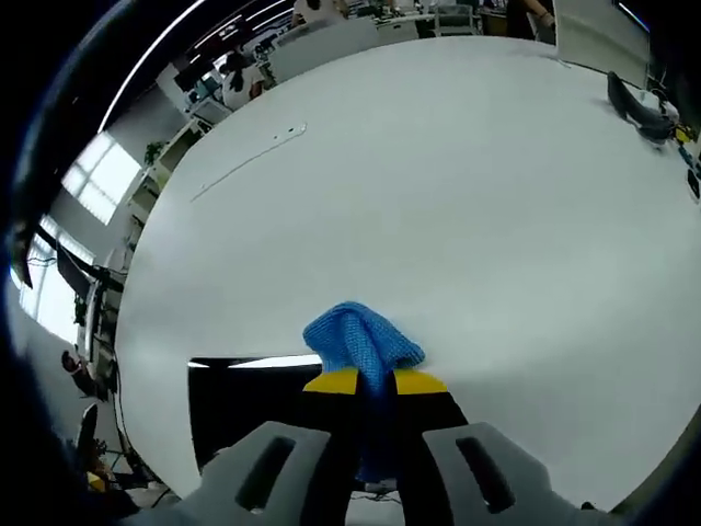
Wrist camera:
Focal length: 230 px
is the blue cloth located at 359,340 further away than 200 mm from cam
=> No
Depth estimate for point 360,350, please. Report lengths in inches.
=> 4.1 in
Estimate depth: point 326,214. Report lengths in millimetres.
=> 206 mm
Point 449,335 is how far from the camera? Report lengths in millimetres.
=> 131 mm
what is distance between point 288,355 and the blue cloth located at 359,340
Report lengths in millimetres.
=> 78 mm
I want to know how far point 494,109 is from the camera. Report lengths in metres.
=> 0.210 m
